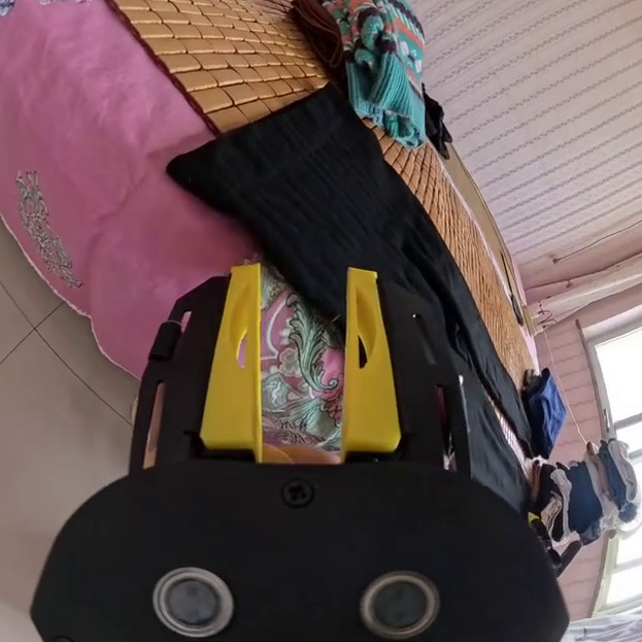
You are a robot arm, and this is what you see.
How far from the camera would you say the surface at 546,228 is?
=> 81.4 in.
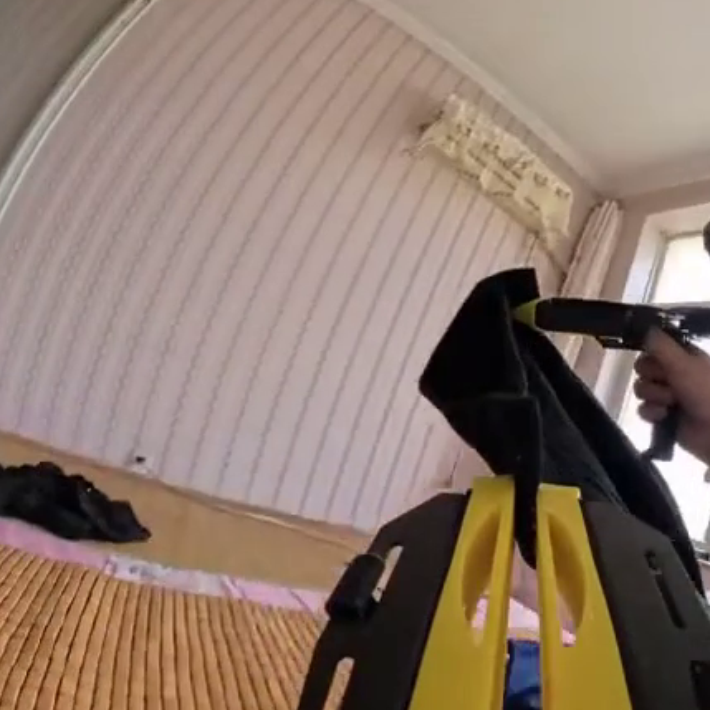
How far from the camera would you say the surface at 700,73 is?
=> 79.7 in.
